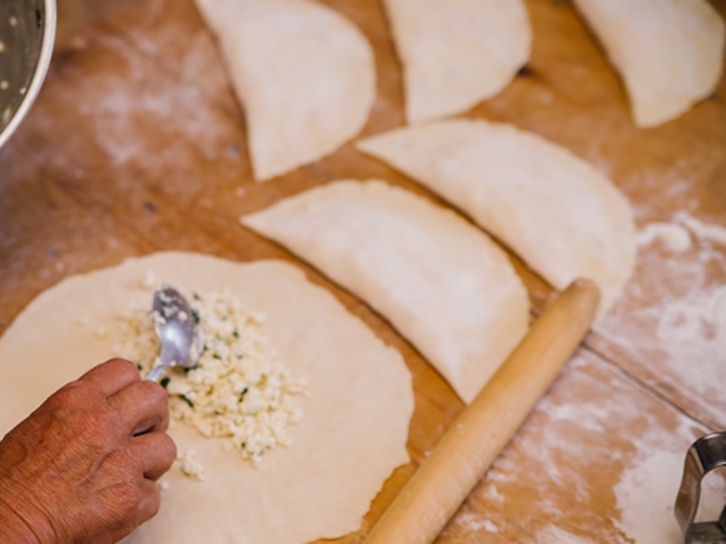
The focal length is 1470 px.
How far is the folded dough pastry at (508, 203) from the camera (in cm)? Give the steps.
Edges: (373, 136), (611, 304)
True size ≈ 19.5 cm
Size in pixels = sqrt((611 - 373)^2 + (304 - 136)^2) = 291 px
Depth = focal length * true size / size in pixels = 1470 * 19.5 / 291 = 98.5 cm
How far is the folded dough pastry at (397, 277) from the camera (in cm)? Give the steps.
Edges: (245, 215), (473, 399)
True size ≈ 18.8 cm
Size in pixels = sqrt((473 - 245)^2 + (399 - 215)^2) = 293 px
Depth = focal length * true size / size in pixels = 1470 * 18.8 / 293 = 94.3 cm
